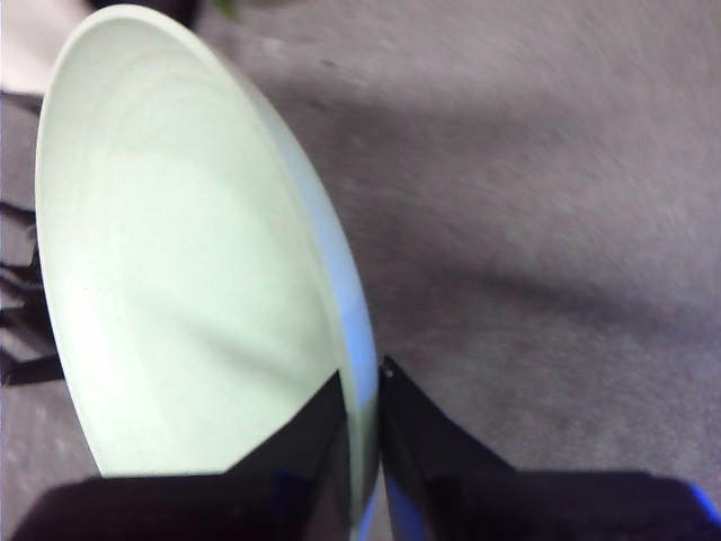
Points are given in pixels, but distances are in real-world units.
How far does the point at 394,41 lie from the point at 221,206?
16.3 cm

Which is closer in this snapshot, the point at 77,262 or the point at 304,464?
the point at 304,464

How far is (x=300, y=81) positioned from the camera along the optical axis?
313mm

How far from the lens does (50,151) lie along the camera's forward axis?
0.198m

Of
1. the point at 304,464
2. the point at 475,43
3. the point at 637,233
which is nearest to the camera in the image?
the point at 304,464

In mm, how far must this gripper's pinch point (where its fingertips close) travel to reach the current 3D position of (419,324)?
126

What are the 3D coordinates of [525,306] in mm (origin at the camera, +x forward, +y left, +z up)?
(229, -70, -16)

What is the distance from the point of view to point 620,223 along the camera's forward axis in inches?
8.25

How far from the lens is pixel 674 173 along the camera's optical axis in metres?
0.201

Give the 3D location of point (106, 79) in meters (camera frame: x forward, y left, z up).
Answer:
(0.168, 0.086, 0.063)

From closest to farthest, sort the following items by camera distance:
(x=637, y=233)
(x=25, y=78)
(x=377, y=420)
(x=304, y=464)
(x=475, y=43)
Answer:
(x=304, y=464), (x=377, y=420), (x=637, y=233), (x=475, y=43), (x=25, y=78)

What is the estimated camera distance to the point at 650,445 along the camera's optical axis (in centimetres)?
20.5

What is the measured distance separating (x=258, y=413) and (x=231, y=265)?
2.09 inches

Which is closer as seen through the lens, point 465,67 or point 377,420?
point 377,420

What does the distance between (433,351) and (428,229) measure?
6.1 cm

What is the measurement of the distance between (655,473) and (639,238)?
0.306ft

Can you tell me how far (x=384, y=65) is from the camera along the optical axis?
0.282 metres

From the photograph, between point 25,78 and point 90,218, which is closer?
point 90,218

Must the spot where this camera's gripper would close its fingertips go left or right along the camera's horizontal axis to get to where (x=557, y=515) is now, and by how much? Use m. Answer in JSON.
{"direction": "right", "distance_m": 0.019}

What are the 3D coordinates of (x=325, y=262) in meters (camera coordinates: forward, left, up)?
(0.100, 0.009, 0.002)

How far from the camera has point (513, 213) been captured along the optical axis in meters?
0.233

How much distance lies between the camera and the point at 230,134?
0.496ft

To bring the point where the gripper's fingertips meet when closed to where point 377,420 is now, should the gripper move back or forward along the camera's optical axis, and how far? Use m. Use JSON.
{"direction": "back", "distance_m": 0.024}

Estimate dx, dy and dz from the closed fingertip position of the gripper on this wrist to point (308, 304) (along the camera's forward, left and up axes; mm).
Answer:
(22, 18, 17)

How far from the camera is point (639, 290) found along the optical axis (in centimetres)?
21.0

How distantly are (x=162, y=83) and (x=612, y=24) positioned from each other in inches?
7.15

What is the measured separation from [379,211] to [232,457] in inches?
5.63
